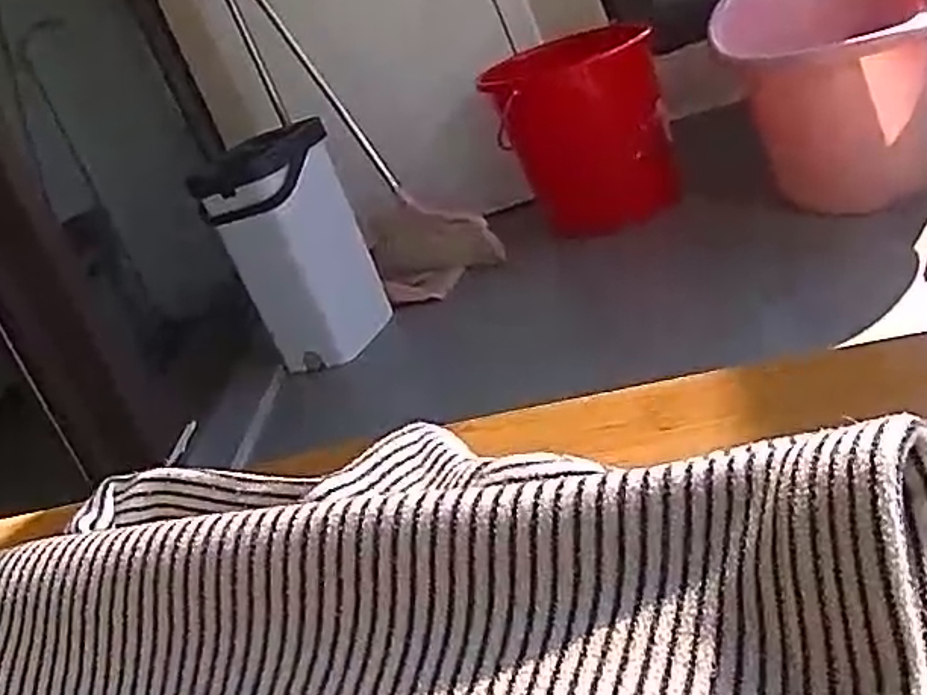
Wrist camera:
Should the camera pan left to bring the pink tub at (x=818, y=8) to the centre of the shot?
no

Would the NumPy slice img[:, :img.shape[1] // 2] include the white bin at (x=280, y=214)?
yes

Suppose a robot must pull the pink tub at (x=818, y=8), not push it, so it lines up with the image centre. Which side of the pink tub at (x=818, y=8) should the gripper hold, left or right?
left

